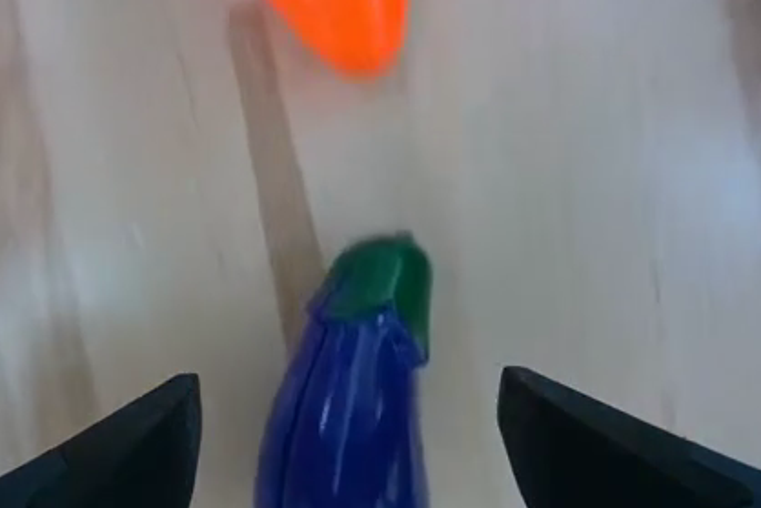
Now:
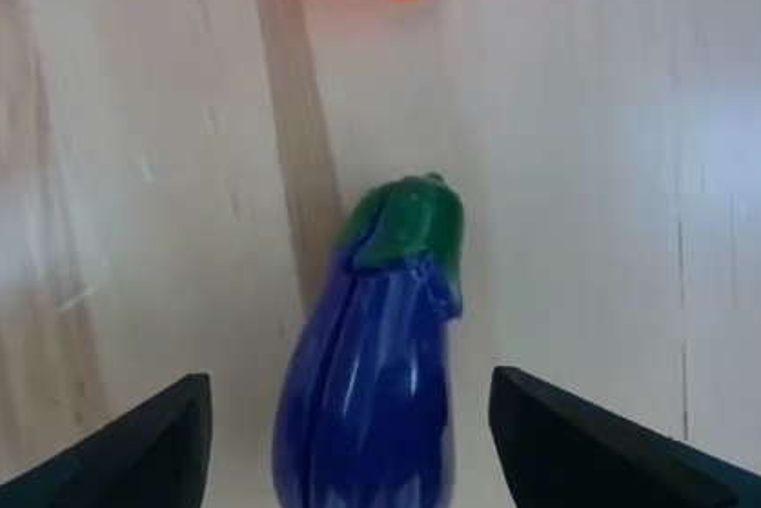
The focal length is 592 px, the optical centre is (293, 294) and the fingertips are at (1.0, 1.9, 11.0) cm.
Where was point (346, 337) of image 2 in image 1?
[314, 382]
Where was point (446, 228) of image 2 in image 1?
[414, 283]
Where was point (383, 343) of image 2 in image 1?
[352, 387]
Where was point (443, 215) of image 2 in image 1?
[406, 267]
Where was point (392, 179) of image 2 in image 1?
[364, 235]
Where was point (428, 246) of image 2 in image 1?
[391, 296]
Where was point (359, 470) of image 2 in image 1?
out of view
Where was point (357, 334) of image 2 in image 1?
[328, 379]
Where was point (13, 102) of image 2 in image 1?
[21, 177]
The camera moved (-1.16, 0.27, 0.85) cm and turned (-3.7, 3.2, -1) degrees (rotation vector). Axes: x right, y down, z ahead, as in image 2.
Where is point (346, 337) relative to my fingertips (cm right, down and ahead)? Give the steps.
Match in image 1: (314, 382)
Lens distortion: small
Without the rotation = (314, 382) rotated by (3.7, -3.2, 1) degrees = (280, 343)
Parallax in x = 280 - 346 = -66 px
Pixels from centre = 280 - 293 = -13 px
Depth = (focal length * move right - pixels from centre * move ahead) / parallax = (592 * (-1.16) - (-13) * 0.85) / (-66) = (-686.72 - (-11.05)) / (-66) = -675.67 / (-66) = 10.2 cm
Right of the camera = (x - centre x) * depth / focal length = (346 - 293) * 10.2 / 592 = 0.9 cm
Down from the camera = (y - centre y) * depth / focal length = (337 - 294) * 10.2 / 592 = 0.7 cm
From the fingertips = (right, down, depth) - fingertips = (0.9, 0.7, 10.2) - (1.0, 1.9, 11.0) = (-0.1, -1.2, -0.8) cm
Is that point where the fingertips would close? maybe
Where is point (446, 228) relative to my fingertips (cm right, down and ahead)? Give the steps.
Match in image 1: (414, 283)
Lens distortion: small
Without the rotation = (414, 283) rotated by (3.7, -3.2, 1) degrees = (381, 247)
Parallax in x = 381 - 446 = -65 px
Pixels from centre = 381 - 293 = 88 px
Depth = (focal length * move right - pixels from centre * move ahead) / parallax = (592 * (-1.16) - 88 * 0.85) / (-65) = (-686.72 - 74.8) / (-65) = -761.52 / (-65) = 11.7 cm
Right of the camera = (x - centre x) * depth / focal length = (446 - 293) * 11.7 / 592 = 3.0 cm
Down from the camera = (y - centre y) * depth / focal length = (228 - 294) * 11.7 / 592 = -1.3 cm
From the fingertips = (right, down, depth) - fingertips = (3.0, -1.3, 11.7) - (1.0, 1.9, 11.0) = (2.0, -3.2, 0.7) cm
Is that point where the fingertips would close? no
